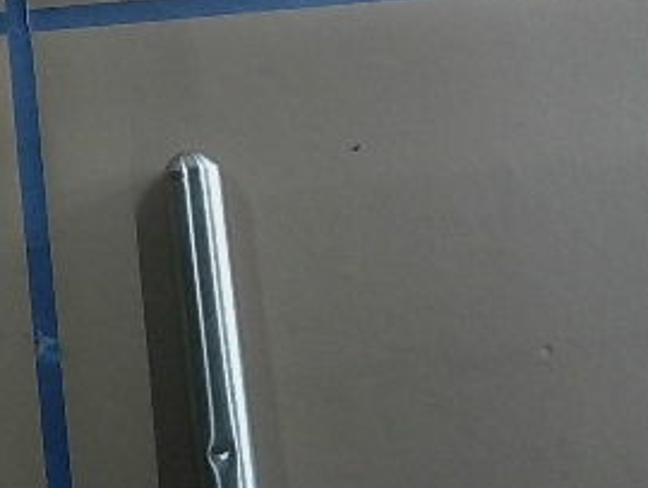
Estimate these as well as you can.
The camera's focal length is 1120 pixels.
camera depth of the spot at pixel (279, 34) (metres) = 0.47
dist the spot at pixel (162, 477) to the spot at pixel (102, 157) (metres) = 0.13
viewer distance to the spot at pixel (102, 157) (metres) = 0.45
distance from camera to the spot at pixel (214, 244) (metres) = 0.44
